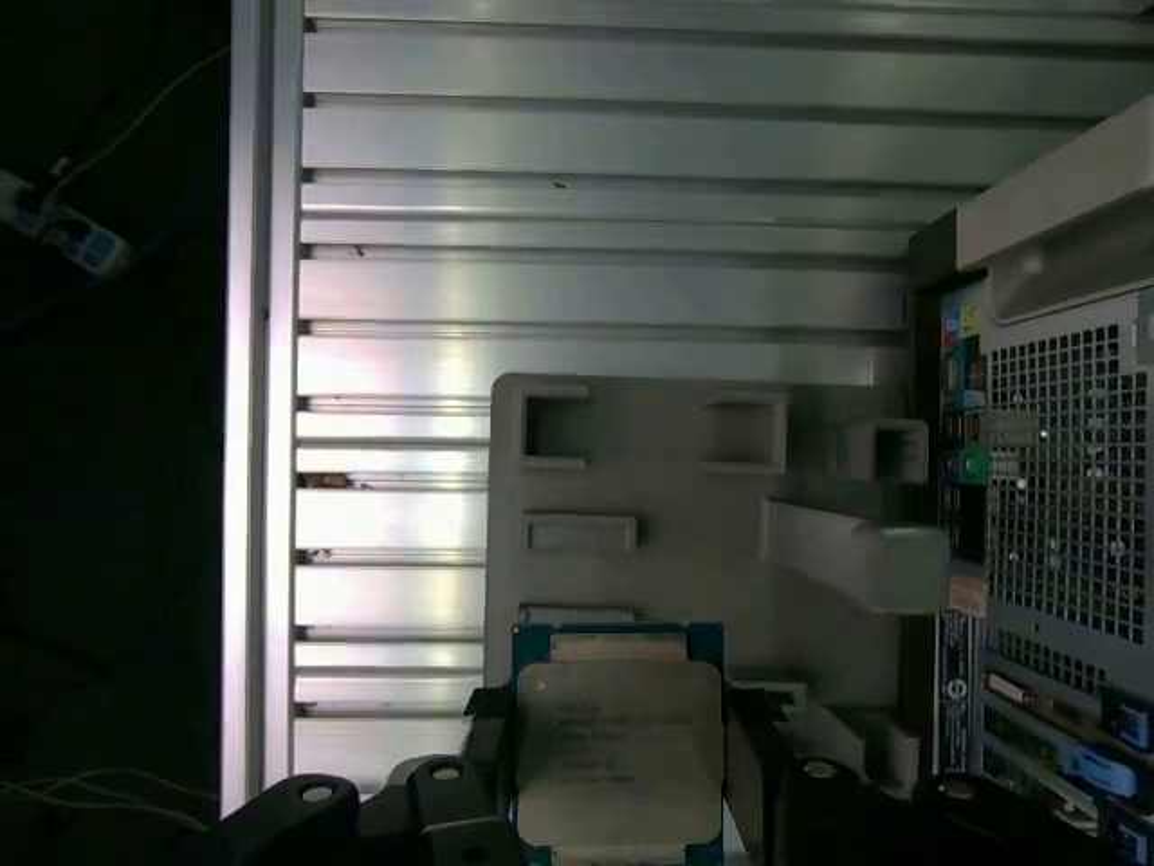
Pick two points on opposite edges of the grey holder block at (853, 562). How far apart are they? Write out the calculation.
Actual size ≈ 2.8 cm
Edges: (848, 596), (861, 519)
Apparent size = sqrt((861 - 848)^2 + (596 - 519)^2) = 78 px
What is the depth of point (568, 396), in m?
0.333
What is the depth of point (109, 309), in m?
1.155
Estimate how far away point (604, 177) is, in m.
0.376
